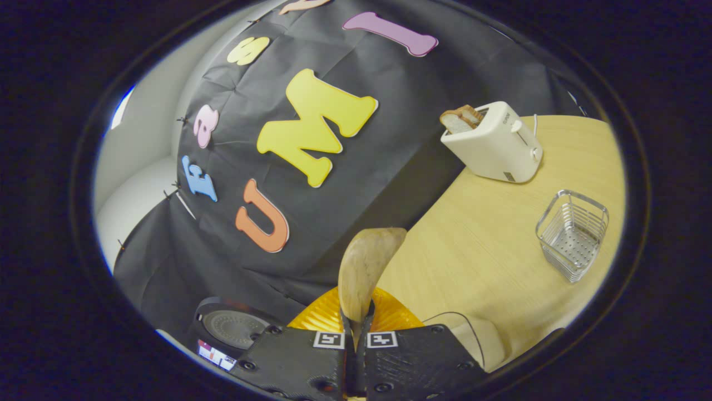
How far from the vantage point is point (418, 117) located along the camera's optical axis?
43.5 centimetres

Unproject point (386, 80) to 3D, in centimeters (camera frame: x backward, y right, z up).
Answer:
(-37.8, 9.4, 44.4)

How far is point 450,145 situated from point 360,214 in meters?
0.381

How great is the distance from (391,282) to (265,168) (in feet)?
2.056

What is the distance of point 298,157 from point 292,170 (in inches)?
2.29

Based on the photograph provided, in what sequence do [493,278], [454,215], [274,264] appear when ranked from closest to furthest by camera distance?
[493,278] → [454,215] → [274,264]

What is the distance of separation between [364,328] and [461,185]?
22.30 inches

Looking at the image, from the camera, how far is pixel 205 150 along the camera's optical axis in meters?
0.599

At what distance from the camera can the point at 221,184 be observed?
0.680m

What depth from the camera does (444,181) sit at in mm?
537

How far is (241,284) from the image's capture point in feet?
2.801

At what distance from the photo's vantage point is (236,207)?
28.70 inches

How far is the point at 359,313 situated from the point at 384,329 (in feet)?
0.059

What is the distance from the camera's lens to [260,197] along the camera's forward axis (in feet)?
2.212

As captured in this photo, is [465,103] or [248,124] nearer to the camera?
[465,103]

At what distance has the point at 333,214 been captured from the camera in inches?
25.50

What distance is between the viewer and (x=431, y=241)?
479mm

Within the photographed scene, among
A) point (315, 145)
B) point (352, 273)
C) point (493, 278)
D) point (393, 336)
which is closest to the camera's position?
point (393, 336)

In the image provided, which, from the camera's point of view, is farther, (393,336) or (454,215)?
(454,215)

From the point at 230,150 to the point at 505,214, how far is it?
94.4cm

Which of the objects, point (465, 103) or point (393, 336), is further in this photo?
point (465, 103)

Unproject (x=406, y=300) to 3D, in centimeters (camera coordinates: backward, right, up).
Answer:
(-41.0, 13.5, -24.1)

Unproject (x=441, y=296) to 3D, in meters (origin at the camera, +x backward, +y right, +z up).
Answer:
(-0.322, 0.188, -0.191)
